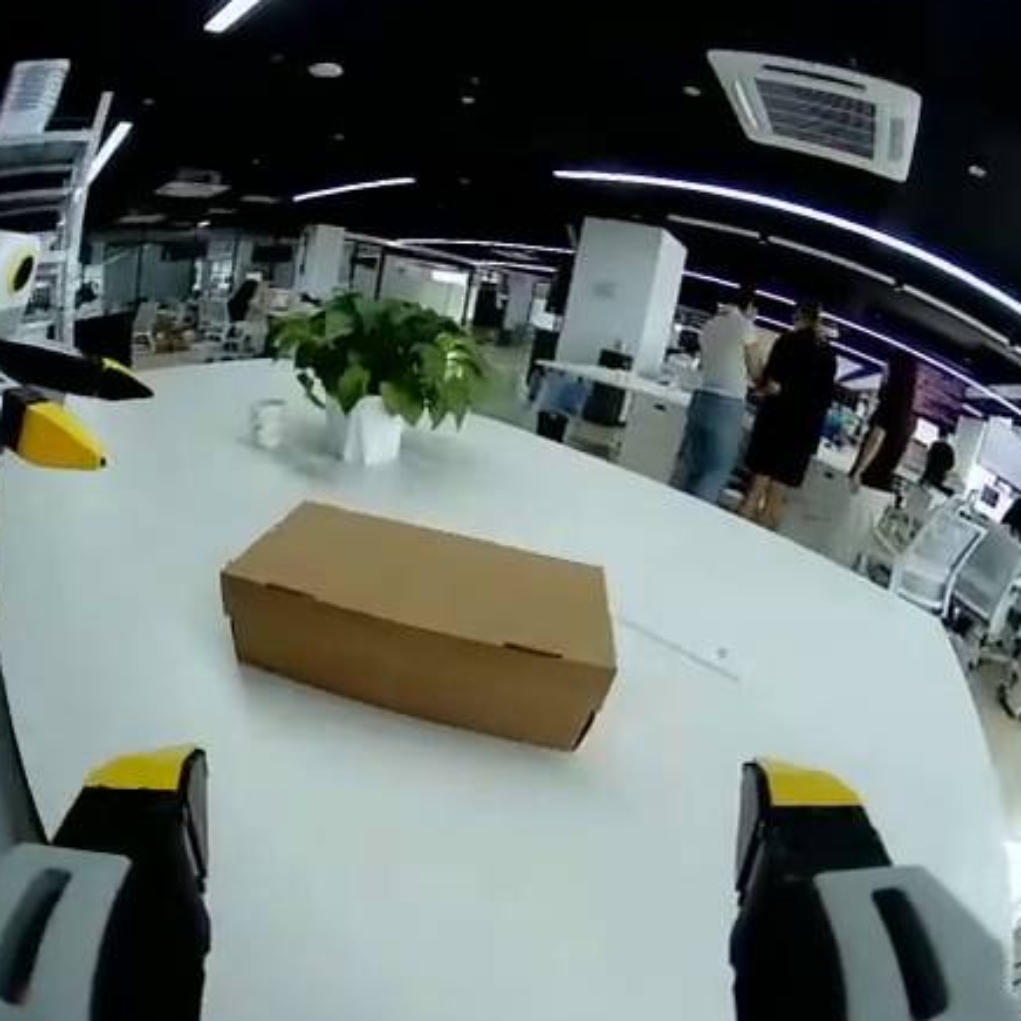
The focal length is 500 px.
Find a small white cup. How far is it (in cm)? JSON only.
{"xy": [265, 418], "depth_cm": 84.0}
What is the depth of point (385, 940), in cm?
20.0
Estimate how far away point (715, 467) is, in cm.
253.9
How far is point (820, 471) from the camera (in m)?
2.329
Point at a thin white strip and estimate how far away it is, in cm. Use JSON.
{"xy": [699, 186], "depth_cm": 302.4}
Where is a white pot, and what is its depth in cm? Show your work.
Position in the image: (366, 436)
Opposite edges: (328, 434), (403, 428)
Span in the image = sqrt((403 - 328)^2 + (434 - 428)^2) = 75 px
Physical span ≈ 13.5 cm
Depth = focal length * physical span / span in the image = 500 * 13.5 / 75 = 90.0 cm
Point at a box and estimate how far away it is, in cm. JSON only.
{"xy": [427, 624], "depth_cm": 32.9}
